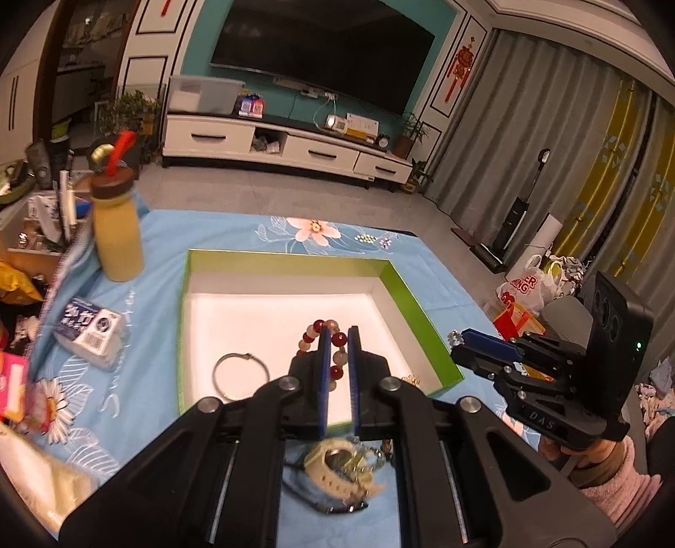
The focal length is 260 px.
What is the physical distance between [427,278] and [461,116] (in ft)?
8.55

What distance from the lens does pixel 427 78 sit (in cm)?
185.8

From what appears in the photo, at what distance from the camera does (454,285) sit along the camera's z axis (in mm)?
549

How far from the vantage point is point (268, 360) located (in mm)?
268

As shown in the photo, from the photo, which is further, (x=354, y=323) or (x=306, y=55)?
(x=306, y=55)

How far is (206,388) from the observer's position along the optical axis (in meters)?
0.21

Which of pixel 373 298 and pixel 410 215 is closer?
pixel 373 298

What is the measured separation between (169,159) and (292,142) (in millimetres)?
874

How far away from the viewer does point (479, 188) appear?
2185 millimetres

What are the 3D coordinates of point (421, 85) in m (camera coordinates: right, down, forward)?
(0.788, -1.705, 1.904)

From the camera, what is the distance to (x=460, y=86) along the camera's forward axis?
6.503 feet

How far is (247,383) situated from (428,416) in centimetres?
22.4

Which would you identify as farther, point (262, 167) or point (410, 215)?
point (410, 215)

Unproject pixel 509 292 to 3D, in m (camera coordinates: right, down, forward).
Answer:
(0.866, 0.125, 1.091)

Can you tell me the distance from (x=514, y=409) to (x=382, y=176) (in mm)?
2240

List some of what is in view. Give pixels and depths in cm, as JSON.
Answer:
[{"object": "green box", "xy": [413, 313], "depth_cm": 32.8}]

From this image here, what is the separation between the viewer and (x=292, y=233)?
0.48 metres

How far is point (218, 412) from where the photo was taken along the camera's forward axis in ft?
0.21
